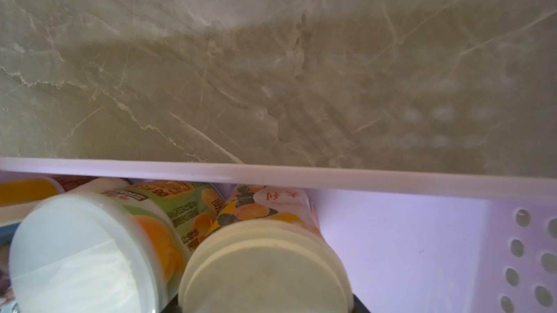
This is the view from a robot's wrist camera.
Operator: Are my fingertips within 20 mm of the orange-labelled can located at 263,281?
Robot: no
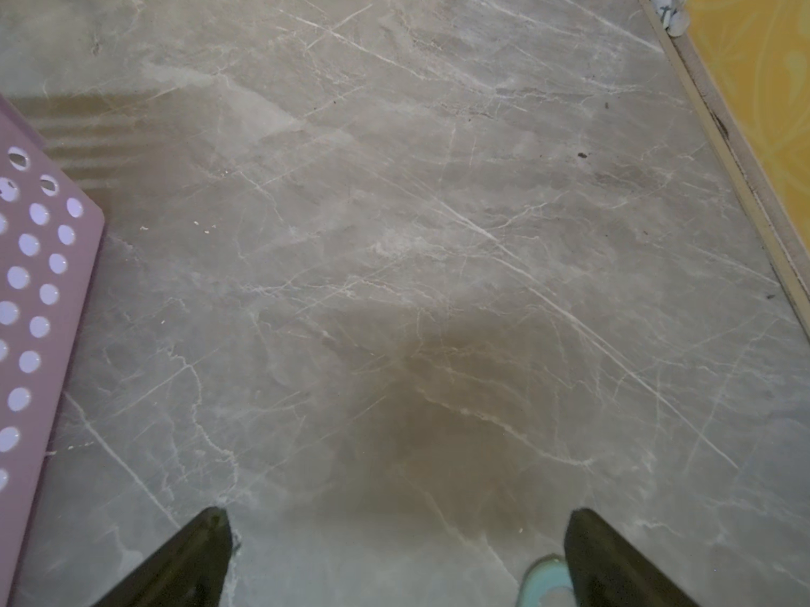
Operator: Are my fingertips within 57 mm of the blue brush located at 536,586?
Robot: no
